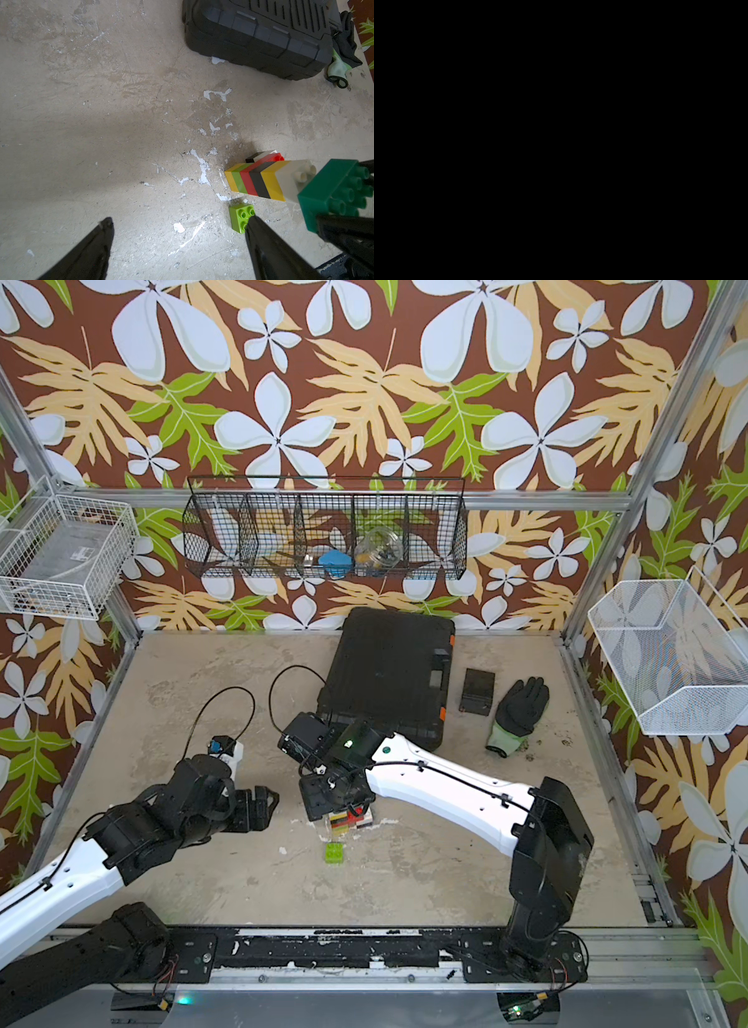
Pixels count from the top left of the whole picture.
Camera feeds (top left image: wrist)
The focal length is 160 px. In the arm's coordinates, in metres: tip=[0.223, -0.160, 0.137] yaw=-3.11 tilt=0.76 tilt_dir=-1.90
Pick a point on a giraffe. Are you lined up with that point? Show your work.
Giraffe: pixel (259, 181)
Spot straight below the gripper: (153, 198)
Offset right in the picture ≈ 0.115 m
Offset up in the picture ≈ 0.022 m
Picture right, in the arm's axes = (cos(yaw), sin(yaw)) = (cos(-3.11), sin(-3.11)) = (-1.000, -0.032)
Picture up, in the arm's axes = (-sin(yaw), cos(yaw)) = (0.032, -1.000)
Move = offset right × picture right + offset up × picture up = 0.115 × (-1.000, -0.032) + 0.022 × (0.032, -1.000) = (-0.114, -0.026) m
New position = tip + move = (0.223, -0.160) + (-0.114, -0.026) = (0.109, -0.186) m
Distance to move = √((-0.114)² + (-0.026)²) = 0.117 m
Lined up (within 0.02 m)? 0.117 ≥ 0.02, so no
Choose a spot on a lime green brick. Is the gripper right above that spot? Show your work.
Lime green brick: pixel (239, 216)
Spot straight below the gripper: (153, 198)
Offset right in the picture ≈ 0.123 m
Offset up in the picture ≈ -0.025 m
Picture right, in the arm's axes = (cos(yaw), sin(yaw)) = (cos(-3.11), sin(-3.11)) = (-1.000, -0.032)
Picture up, in the arm's axes = (-sin(yaw), cos(yaw)) = (0.032, -1.000)
Move = offset right × picture right + offset up × picture up = 0.123 × (-1.000, -0.032) + (-0.025) × (0.032, -1.000) = (-0.124, 0.021) m
New position = tip + move = (0.223, -0.160) + (-0.124, 0.021) = (0.099, -0.139) m
Distance to move = √((-0.124)² + 0.021²) = 0.126 m
Lined up (within 0.02 m)? 0.126 ≥ 0.02, so no
